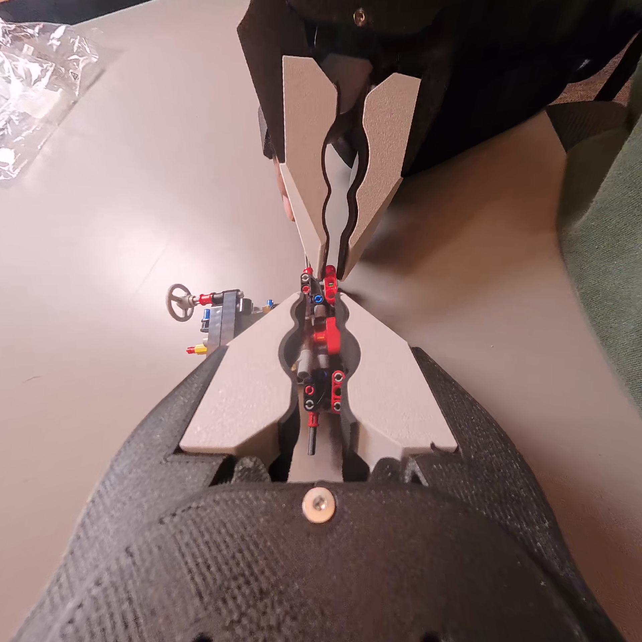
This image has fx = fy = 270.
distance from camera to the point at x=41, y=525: 18 cm
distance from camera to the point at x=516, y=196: 20 cm
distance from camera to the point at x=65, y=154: 30 cm
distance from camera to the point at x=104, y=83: 33 cm
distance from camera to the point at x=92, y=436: 20 cm
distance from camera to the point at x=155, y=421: 7 cm
